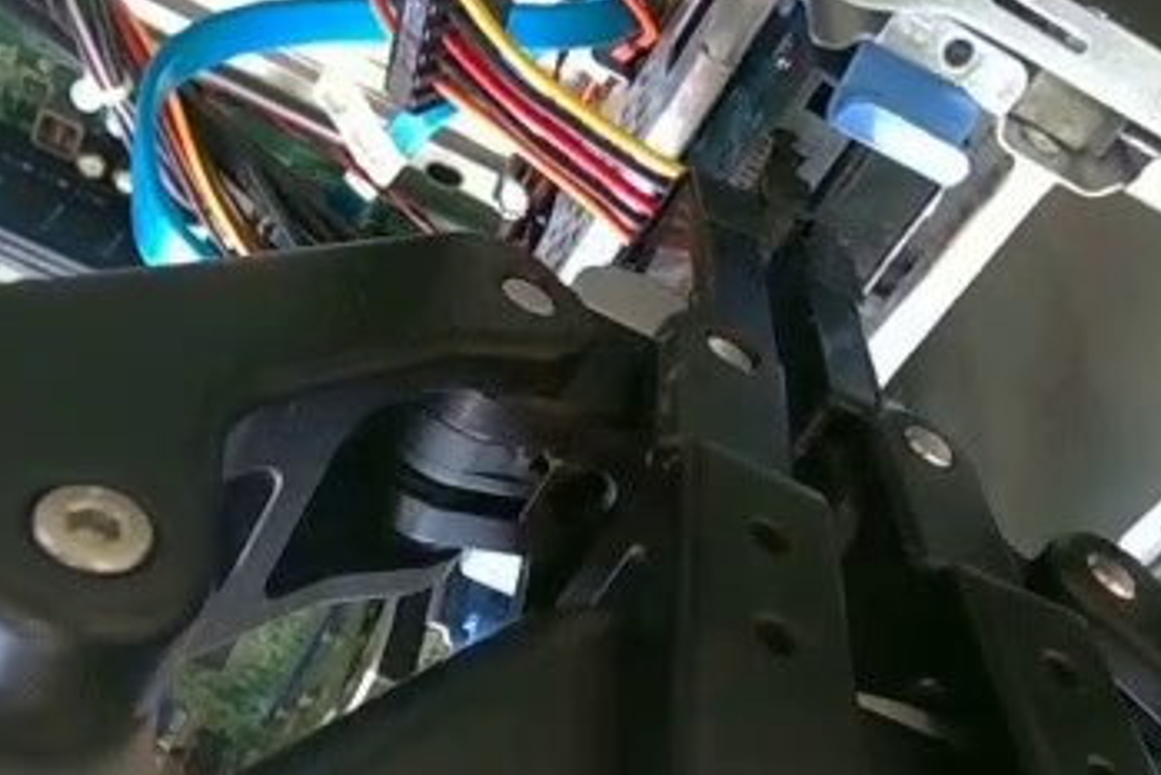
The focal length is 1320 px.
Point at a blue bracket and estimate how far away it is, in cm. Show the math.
Location: (903, 114)
Endpoints: (838, 76), (970, 147)
Size in pixels = sqrt((970 - 838)^2 + (147 - 76)^2) = 150 px
Real size: about 1.7 cm
Depth = focal length * real size / size in pixels = 1320 * 1.7 / 150 = 15.0 cm
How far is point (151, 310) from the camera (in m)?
0.091
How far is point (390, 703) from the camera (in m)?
0.077
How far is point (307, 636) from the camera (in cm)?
42.5
